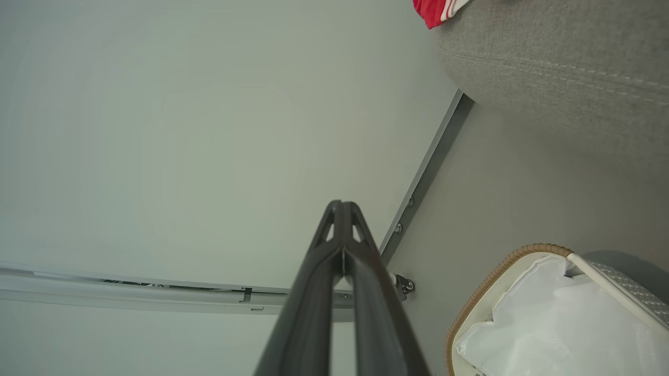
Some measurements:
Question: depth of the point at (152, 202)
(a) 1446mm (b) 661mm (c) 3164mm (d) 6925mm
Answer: (b) 661mm

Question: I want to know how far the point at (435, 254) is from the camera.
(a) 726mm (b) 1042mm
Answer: (a) 726mm

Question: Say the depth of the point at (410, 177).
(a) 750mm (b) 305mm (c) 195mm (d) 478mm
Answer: (a) 750mm

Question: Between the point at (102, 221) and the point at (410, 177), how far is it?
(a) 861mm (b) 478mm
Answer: (a) 861mm

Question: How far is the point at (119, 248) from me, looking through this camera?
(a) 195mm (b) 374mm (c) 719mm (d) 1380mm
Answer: (c) 719mm

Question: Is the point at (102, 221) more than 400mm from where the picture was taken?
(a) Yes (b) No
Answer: (a) Yes

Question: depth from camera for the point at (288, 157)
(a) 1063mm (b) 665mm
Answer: (b) 665mm

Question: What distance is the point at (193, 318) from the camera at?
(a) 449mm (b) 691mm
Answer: (b) 691mm

